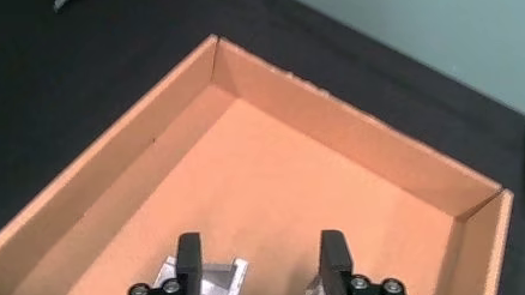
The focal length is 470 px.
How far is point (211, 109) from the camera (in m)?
0.319
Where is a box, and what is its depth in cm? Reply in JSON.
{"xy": [239, 154], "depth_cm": 29.8}
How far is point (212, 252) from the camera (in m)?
0.251
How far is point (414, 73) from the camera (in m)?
0.382
